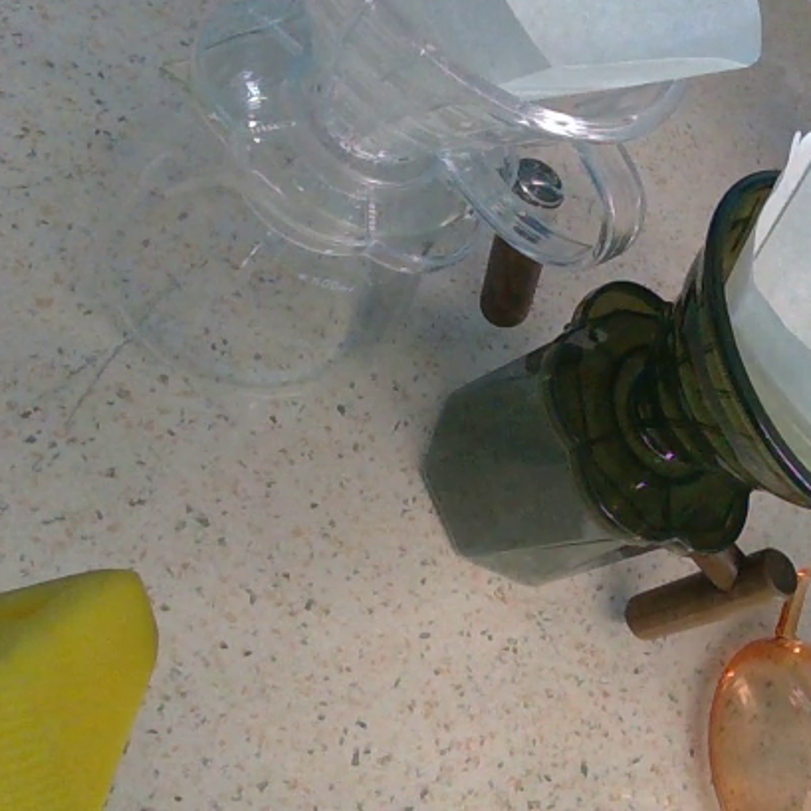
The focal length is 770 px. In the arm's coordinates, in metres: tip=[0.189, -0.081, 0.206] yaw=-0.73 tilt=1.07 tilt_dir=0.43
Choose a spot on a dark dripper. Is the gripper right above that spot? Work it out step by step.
Dark dripper: pixel (760, 433)
Going straight down, the gripper lands at: (155, 671)
Offset right in the picture ≈ 0.086 m
Offset up in the picture ≈ 0.049 m
Picture right, in the arm's axes = (cos(yaw), sin(yaw)) = (cos(-0.73), sin(-0.73)) = (0.745, -0.667)
Picture up, in the arm's axes = (-sin(yaw), cos(yaw)) = (0.667, 0.745)
Move = offset right × picture right + offset up × picture up = 0.086 × (0.745, -0.667) + 0.049 × (0.667, 0.745) = (0.097, -0.021) m
Target = tip + move = (0.189, -0.081) + (0.097, -0.021) = (0.286, -0.102) m
Length of the move = √(0.097² + (-0.021)²) = 0.099 m
Lined up (within 0.02 m)? 0.099 ≥ 0.02, so no
